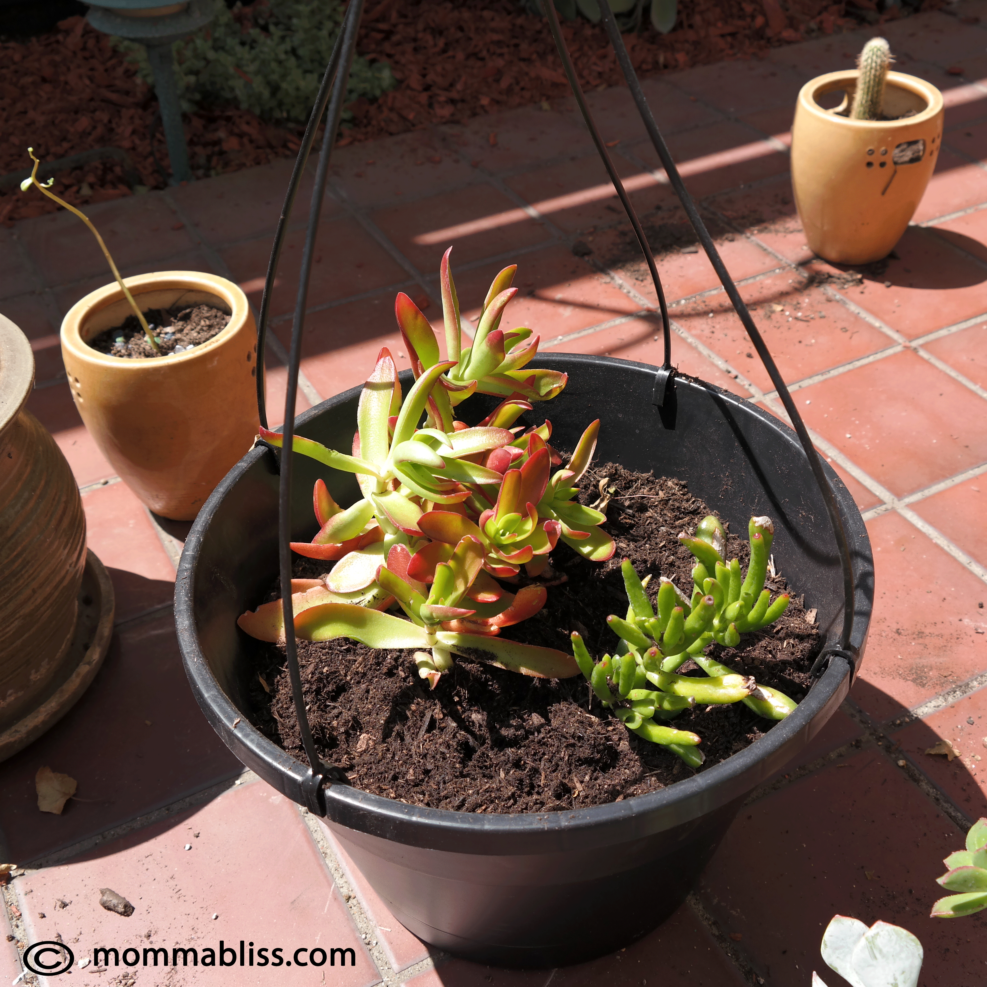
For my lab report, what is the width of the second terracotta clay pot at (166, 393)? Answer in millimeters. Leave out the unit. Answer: 103
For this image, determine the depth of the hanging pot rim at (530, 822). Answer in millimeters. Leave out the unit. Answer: 499
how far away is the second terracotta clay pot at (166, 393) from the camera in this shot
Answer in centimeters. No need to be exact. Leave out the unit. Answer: 78
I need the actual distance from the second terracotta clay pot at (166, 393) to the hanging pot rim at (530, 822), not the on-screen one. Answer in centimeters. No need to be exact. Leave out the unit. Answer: 39
